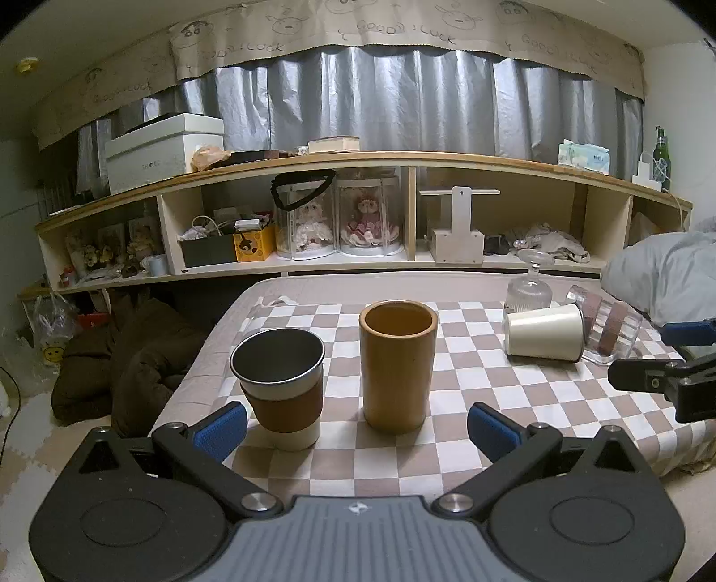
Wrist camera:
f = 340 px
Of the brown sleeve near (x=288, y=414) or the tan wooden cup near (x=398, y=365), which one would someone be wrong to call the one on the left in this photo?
the tan wooden cup

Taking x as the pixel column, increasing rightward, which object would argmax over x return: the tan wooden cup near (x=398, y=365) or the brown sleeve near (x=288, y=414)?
the tan wooden cup

